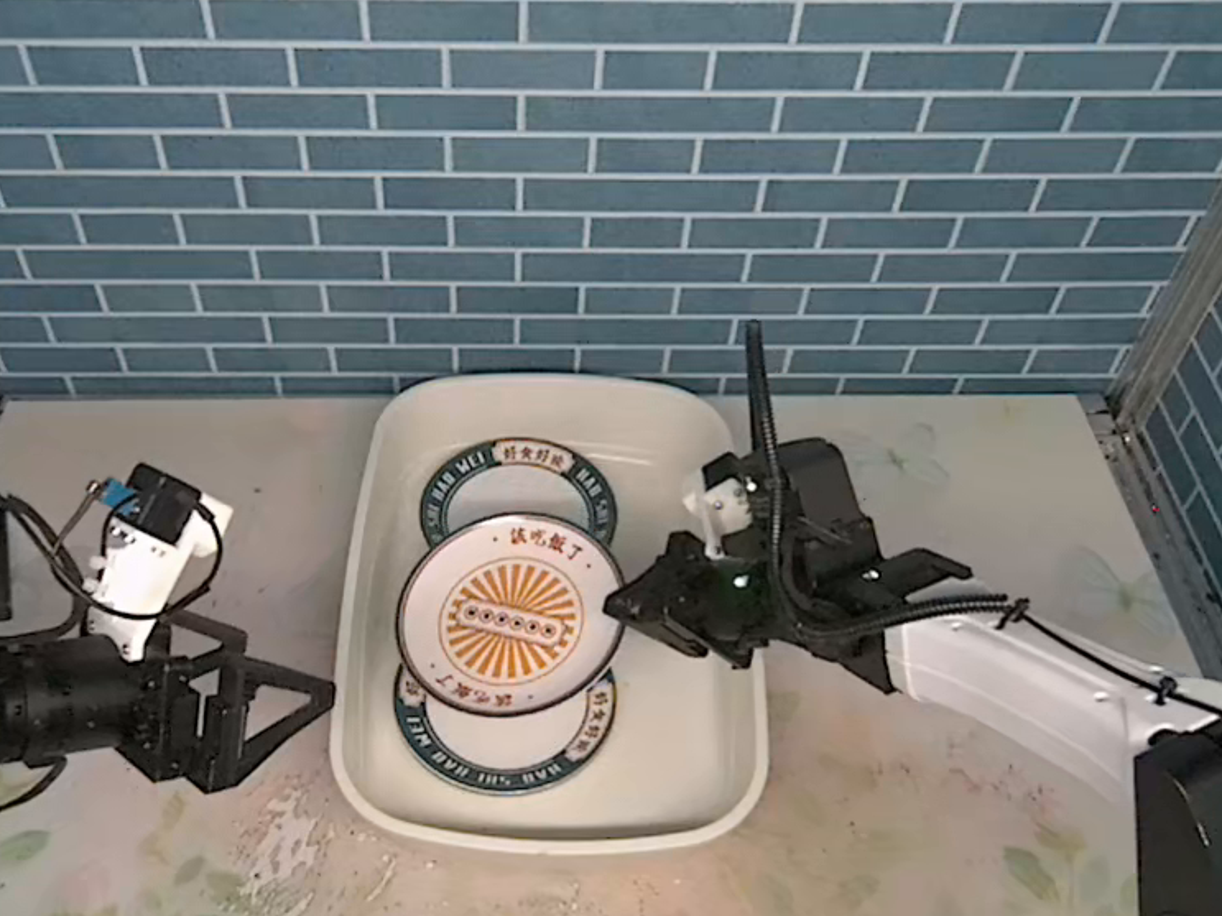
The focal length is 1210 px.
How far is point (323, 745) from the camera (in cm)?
89.1
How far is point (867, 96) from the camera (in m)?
1.01
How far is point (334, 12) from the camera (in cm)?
95.4
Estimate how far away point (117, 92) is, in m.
1.00
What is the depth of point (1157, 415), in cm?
125.2
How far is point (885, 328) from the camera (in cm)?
120.2
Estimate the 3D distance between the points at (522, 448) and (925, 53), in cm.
48.4
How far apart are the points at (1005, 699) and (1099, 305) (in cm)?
73.3
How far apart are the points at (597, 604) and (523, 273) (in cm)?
32.7
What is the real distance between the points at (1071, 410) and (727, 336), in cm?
36.7
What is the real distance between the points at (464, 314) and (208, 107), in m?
0.31
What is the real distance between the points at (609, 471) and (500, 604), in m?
0.26
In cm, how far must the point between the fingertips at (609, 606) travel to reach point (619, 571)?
2.8
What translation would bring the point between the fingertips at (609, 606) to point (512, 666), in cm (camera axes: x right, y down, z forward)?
-7.3, 4.5, -1.0
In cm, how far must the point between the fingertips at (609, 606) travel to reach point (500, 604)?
8.7
